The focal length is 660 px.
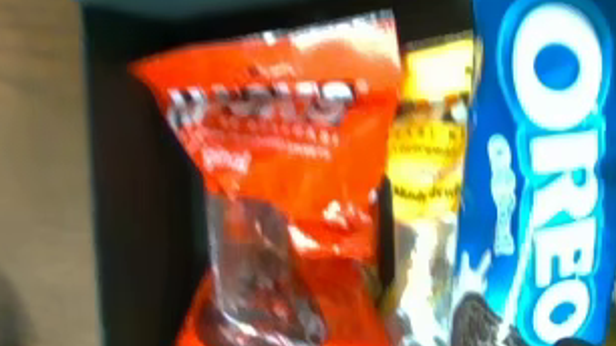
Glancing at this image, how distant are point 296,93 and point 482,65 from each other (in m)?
0.078

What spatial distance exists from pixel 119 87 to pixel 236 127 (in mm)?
52

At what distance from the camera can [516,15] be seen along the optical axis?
180 mm

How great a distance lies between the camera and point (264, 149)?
0.804 ft

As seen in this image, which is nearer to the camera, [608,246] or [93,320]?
[608,246]

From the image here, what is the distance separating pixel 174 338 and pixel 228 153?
92mm

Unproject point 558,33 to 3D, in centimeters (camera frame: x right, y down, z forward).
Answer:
(6.4, -3.6, 17.8)

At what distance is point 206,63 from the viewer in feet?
0.848

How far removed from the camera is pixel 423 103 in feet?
0.766

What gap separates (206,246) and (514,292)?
160 millimetres

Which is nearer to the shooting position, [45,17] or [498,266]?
[498,266]

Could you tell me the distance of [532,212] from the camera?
18.2 centimetres

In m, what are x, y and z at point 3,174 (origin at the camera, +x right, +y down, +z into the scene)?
(-0.179, 0.001, 0.362)

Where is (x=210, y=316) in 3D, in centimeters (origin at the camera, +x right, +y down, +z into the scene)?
(-4.2, 6.0, 27.3)

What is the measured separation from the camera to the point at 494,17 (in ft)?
0.603

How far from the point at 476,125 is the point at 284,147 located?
2.99 inches

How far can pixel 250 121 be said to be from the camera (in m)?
0.249

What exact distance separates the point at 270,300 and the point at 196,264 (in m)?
0.063

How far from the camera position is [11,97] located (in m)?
0.356

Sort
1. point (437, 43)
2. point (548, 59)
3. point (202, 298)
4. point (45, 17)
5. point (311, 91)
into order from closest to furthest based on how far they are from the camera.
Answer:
point (548, 59)
point (437, 43)
point (311, 91)
point (202, 298)
point (45, 17)

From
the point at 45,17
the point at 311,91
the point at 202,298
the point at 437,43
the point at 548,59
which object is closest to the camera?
the point at 548,59

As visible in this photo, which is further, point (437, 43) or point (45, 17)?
point (45, 17)

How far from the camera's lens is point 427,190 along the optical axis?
23.1cm
